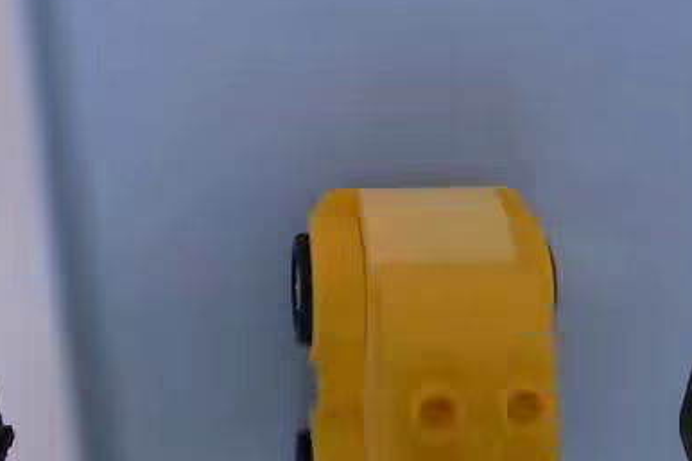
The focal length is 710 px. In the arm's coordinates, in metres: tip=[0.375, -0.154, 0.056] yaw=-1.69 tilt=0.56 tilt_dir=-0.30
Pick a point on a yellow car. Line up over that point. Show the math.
Yellow car: at (454, 311)
Where the gripper would land: (319, 337)
Offset right in the image ≈ 0.023 m
Offset up in the image ≈ 0.007 m
Image right, in the arm's axes = (cos(yaw), sin(yaw)) = (cos(-1.69), sin(-1.69)) = (-0.119, -0.993)
Image up, in the arm's axes = (-sin(yaw), cos(yaw)) = (0.993, -0.119)
Move = offset right × image right + offset up × image up = 0.023 × (-0.119, -0.993) + 0.007 × (0.993, -0.119) = (0.004, -0.024) m
New position = tip + move = (0.375, -0.154) + (0.004, -0.024) = (0.379, -0.178) m
Distance to move = √(0.004² + (-0.024)²) = 0.024 m
Lined up to begin with (within 0.02 m)? 0.024 ≥ 0.02, so no
